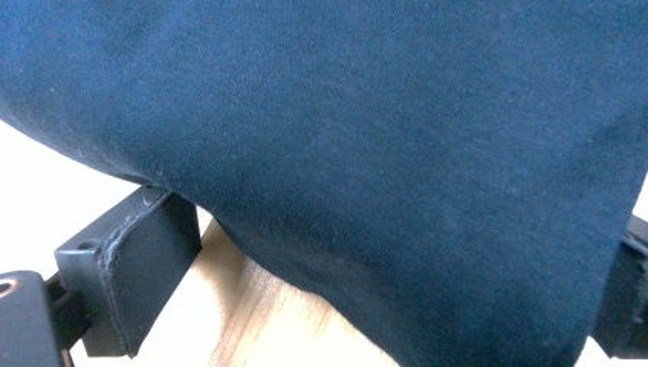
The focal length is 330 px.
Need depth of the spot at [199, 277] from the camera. 9.5 cm
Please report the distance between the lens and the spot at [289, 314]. 9.2 cm
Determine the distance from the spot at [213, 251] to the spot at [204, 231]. 0.7 cm
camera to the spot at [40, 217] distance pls 10.1 cm
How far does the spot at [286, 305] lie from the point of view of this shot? 9.3 cm
